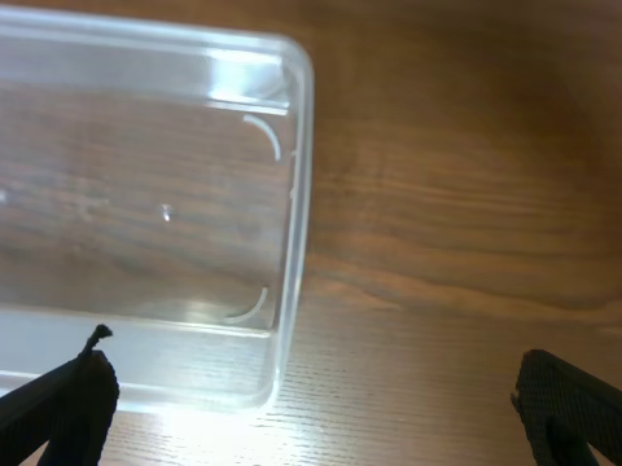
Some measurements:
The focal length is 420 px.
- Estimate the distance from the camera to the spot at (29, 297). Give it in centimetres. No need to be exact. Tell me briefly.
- Roughly 30 centimeters from the viewpoint.
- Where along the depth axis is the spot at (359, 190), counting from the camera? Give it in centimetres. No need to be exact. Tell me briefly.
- It's about 29 centimeters away.
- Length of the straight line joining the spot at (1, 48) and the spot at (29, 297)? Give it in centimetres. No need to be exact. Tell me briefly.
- Estimated: 18 centimeters.
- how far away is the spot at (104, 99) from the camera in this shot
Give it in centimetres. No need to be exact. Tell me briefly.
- It's about 29 centimeters away.
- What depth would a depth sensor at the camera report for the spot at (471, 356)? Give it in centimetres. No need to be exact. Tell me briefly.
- Roughly 30 centimeters from the viewpoint.
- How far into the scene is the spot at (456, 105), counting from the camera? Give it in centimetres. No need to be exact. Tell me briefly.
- Somewhere near 29 centimeters.
